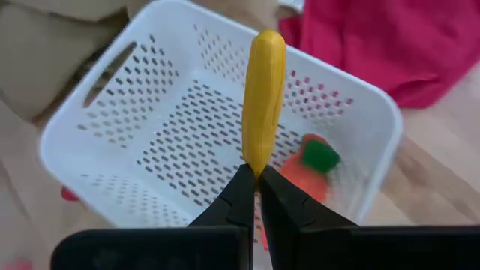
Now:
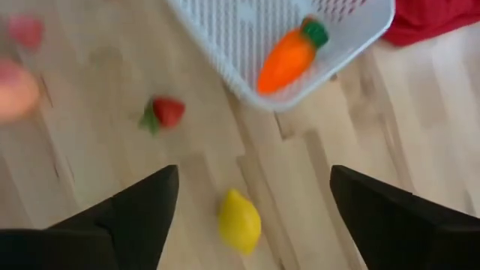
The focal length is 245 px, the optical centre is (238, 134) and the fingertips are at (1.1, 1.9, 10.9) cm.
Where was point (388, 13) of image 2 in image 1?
[389, 109]
